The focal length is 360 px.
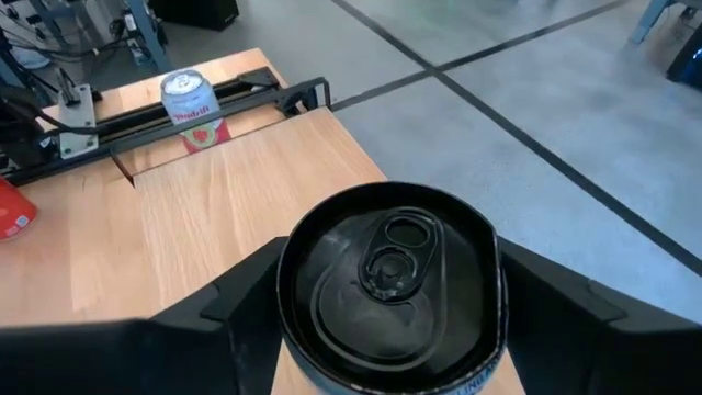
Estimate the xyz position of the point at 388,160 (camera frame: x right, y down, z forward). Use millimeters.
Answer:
(167, -165, 1580)

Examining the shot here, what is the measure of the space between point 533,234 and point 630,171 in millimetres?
578

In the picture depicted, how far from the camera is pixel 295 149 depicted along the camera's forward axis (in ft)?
1.105

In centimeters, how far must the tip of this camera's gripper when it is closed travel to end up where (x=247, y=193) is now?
22.0

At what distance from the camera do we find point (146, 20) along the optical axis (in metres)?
1.686

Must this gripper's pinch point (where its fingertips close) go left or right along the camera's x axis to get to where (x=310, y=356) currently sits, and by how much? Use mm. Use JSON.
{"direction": "left", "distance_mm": 20}

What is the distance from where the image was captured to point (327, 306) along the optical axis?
88 mm

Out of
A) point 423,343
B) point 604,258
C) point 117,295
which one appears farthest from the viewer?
point 604,258

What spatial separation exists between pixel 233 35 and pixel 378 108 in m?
1.283

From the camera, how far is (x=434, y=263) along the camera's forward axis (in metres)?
0.092

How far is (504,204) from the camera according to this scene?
1.394m

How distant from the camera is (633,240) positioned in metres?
1.267

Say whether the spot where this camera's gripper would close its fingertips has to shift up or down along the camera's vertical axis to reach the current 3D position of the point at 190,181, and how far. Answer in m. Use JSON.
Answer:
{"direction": "up", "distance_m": 0.033}

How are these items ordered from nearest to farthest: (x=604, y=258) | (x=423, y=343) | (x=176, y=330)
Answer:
(x=176, y=330) < (x=423, y=343) < (x=604, y=258)

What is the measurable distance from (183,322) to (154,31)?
213.4 centimetres

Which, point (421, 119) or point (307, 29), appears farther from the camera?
point (307, 29)

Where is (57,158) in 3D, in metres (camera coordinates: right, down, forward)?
(-0.437, -0.059, 0.525)

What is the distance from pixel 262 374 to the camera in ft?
0.257

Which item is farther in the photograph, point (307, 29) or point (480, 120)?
point (307, 29)

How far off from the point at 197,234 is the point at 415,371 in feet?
0.795

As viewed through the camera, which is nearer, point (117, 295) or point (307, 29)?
point (117, 295)

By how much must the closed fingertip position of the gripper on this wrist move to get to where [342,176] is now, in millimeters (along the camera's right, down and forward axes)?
(-18, -38, 204)

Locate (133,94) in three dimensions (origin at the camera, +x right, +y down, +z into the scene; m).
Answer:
(-0.405, -0.192, 0.659)

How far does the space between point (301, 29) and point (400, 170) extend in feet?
4.853

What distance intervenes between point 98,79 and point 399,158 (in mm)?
1673

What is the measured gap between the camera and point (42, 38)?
222.1cm

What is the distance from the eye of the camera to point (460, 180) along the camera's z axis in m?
1.484
